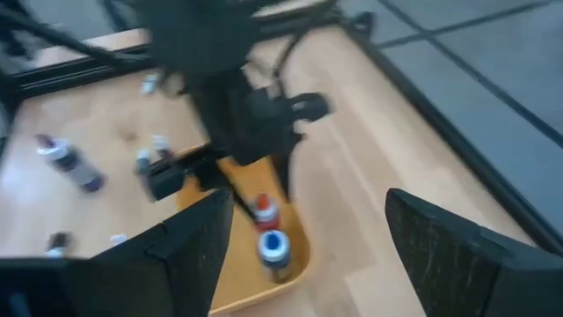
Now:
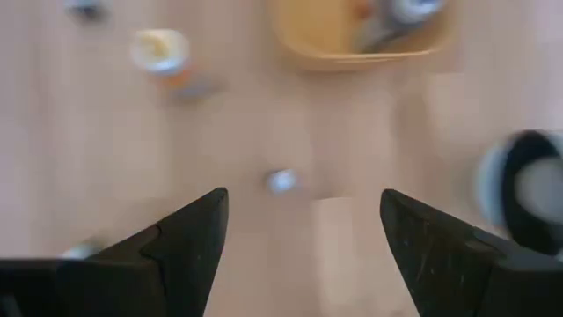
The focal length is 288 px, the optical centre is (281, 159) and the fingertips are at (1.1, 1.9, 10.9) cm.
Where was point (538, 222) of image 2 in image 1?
out of view
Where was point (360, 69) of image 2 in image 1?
[280, 293]
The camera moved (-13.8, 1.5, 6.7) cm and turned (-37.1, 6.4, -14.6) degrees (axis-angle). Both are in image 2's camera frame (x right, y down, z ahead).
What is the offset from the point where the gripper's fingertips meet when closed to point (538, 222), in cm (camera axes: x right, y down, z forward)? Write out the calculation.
Match in image 1: out of view, so can't triangulate
Depth: about 22.9 cm
Right of the camera: about 20.7 cm
Down from the camera: about 5.1 cm
From the fingertips = (right, down, depth) - fingertips = (20.7, 5.1, 22.9) - (1.1, 1.9, 10.9) = (19.6, 3.2, 12.0) cm
If I closed now, would that point be between the fingertips? no
